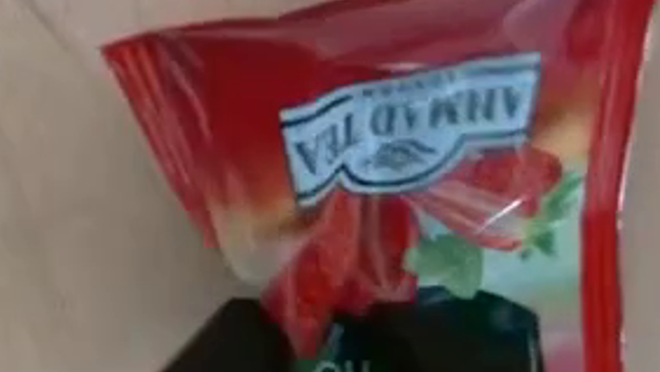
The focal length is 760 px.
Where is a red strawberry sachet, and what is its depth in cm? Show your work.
Location: (389, 127)
Endpoints: (146, 133), (624, 175)
Apparent size = sqrt((624 - 146)^2 + (175 - 133)^2) = 480 px
Physical size: about 5.1 cm
Distance from the camera = focal length * physical size / apparent size = 760 * 5.1 / 480 = 8.1 cm
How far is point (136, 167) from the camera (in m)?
0.08
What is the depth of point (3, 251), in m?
0.08
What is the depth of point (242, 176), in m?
0.08
